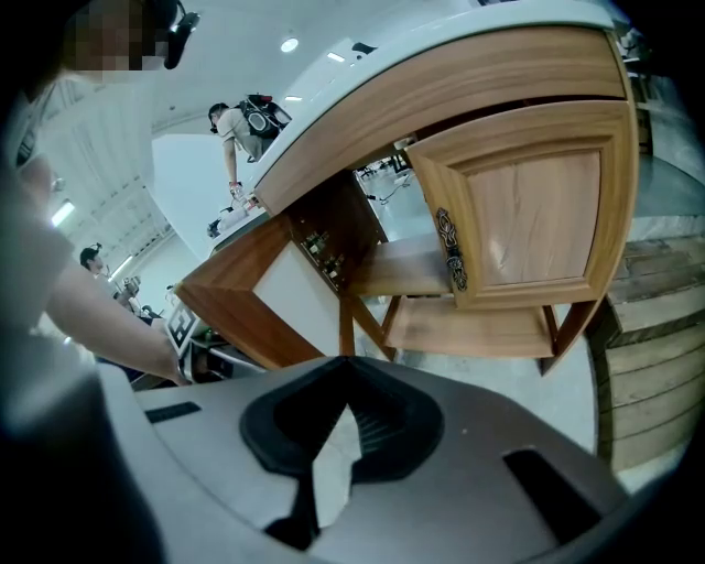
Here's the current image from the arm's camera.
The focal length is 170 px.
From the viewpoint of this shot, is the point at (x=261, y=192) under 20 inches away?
yes
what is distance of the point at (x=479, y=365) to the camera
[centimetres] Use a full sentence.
Measured from the camera, the point at (x=479, y=365) is 46.9 centimetres away.
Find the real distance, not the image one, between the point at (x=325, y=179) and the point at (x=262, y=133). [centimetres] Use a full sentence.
The estimated distance from the point at (x=262, y=133) to the point at (x=325, y=179) is 125.3 centimetres.
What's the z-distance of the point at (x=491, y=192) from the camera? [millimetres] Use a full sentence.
Seen from the camera, the point at (x=491, y=192) lies at a depth of 141 millimetres.
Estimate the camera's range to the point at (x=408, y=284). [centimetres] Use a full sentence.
The camera sees the point at (x=408, y=284) at a depth of 36.0 centimetres.
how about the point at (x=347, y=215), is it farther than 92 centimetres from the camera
no
